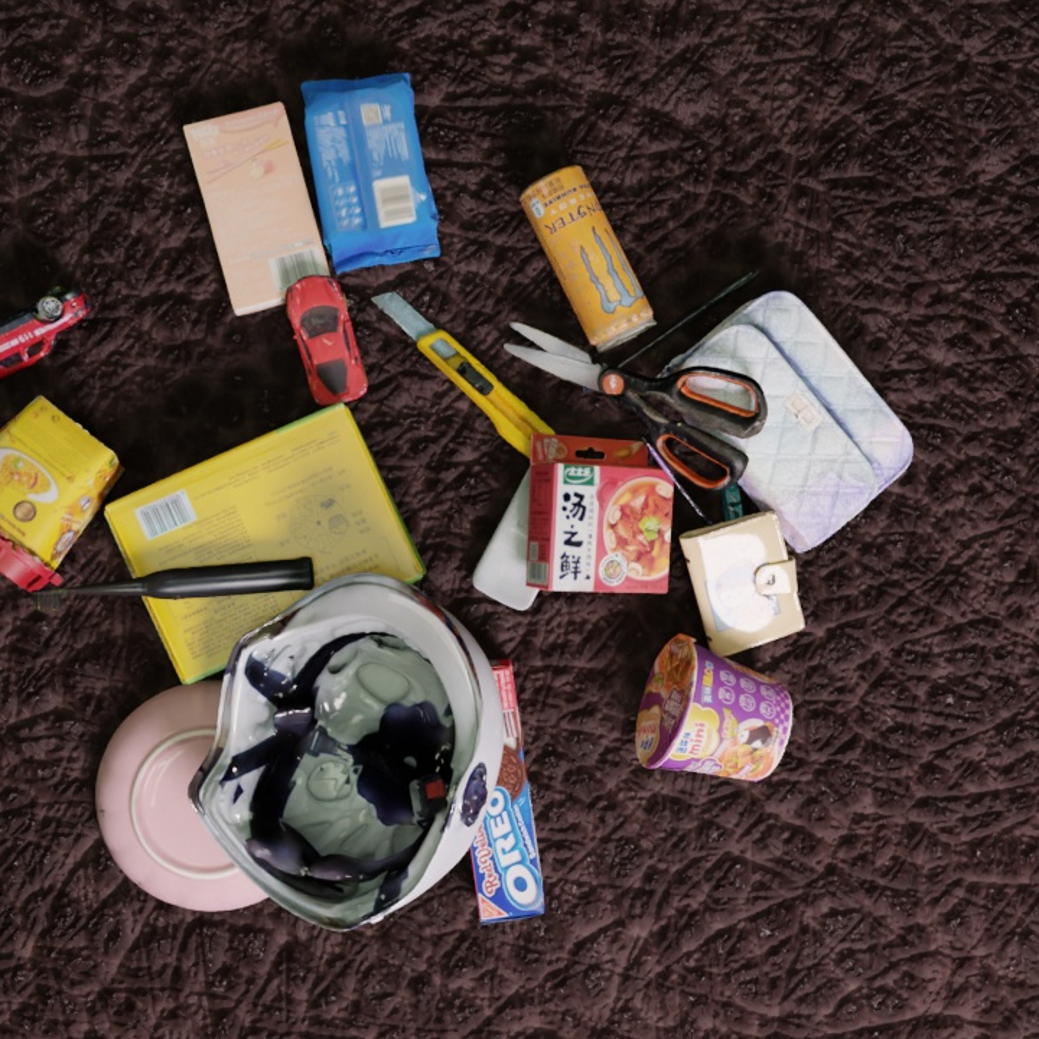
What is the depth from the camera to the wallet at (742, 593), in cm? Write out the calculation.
Edge pixels: (728, 520), (763, 645)
Actual size parallel to the image plane: about 10.7 cm
Size in pixels = sqrt((763 - 728)^2 + (645 - 520)^2) = 130 px
Focal length: about 1320 px
Distance = focal length * actual size / size in pixels = 1320 * 10.7 / 130 = 108.6 cm
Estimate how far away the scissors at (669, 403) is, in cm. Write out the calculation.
Edge pixels: (504, 347), (767, 408)
Actual size parallel to the image plane: about 21.9 cm
Size in pixels = sqrt((767 - 504)^2 + (408 - 347)^2) = 270 px
Distance = focal length * actual size / size in pixels = 1320 * 21.9 / 270 = 107.1 cm
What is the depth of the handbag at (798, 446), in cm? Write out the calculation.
Edge pixels: (715, 325), (864, 509)
Actual size parallel to the image plane: about 19.5 cm
Size in pixels = sqrt((864 - 715)^2 + (509 - 325)^2) = 237 px
Distance = focal length * actual size / size in pixels = 1320 * 19.5 / 237 = 108.6 cm
